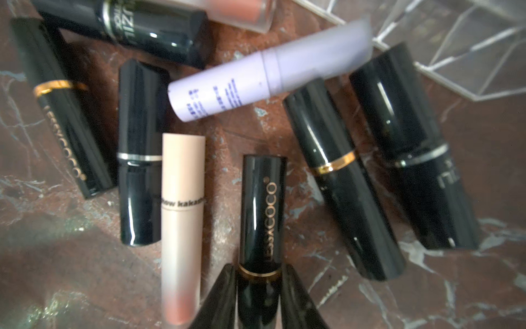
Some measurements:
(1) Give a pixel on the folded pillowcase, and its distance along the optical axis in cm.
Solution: No folded pillowcase visible
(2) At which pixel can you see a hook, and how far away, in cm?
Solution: Not in this picture
